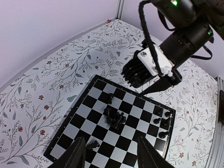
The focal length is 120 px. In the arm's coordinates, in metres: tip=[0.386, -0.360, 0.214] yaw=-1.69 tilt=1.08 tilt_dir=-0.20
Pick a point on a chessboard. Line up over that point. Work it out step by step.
Chessboard: at (140, 105)
Going straight down, the gripper lands at: (100, 152)
Offset right in the picture ≈ 0.109 m
Offset up in the picture ≈ 0.130 m
Picture right, in the arm's axes = (cos(yaw), sin(yaw)) = (cos(-1.69), sin(-1.69)) = (-0.119, -0.993)
Picture up, in the arm's axes = (-sin(yaw), cos(yaw)) = (0.993, -0.119)
Move = offset right × picture right + offset up × picture up = 0.109 × (-0.119, -0.993) + 0.130 × (0.993, -0.119) = (0.116, -0.124) m
Goal = tip + move = (0.386, -0.360) + (0.116, -0.124) = (0.502, -0.484) m
Distance to move = √(0.116² + (-0.124)²) = 0.170 m
Lined up before moving (within 0.02 m)? 0.170 ≥ 0.02, so no
